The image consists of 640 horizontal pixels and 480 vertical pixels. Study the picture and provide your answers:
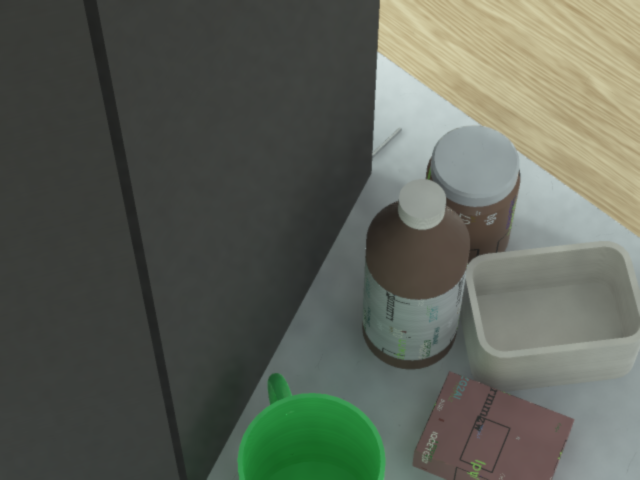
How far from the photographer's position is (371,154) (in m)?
1.19

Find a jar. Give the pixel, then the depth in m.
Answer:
[478,183], 1.084 m

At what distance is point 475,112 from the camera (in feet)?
7.34

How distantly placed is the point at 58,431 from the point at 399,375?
1.009 ft

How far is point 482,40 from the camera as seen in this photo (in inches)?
90.69

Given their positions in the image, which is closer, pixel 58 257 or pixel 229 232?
pixel 58 257

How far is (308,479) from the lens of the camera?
1.08 metres

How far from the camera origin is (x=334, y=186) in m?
1.11

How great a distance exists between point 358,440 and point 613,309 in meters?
0.24

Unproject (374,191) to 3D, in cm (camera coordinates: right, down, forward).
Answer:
(4.2, -3.7, 120.4)

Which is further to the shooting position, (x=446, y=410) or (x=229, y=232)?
(x=446, y=410)

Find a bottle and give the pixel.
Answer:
[414, 277]

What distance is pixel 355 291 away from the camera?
3.801 feet

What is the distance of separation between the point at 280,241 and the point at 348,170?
5.04 inches

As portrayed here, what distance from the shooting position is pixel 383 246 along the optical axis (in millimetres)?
1023

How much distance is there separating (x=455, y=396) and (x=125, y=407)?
0.28m

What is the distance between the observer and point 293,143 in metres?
0.97

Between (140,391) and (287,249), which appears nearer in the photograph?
(140,391)

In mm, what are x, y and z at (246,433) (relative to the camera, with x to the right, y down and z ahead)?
(-46, 121, 983)
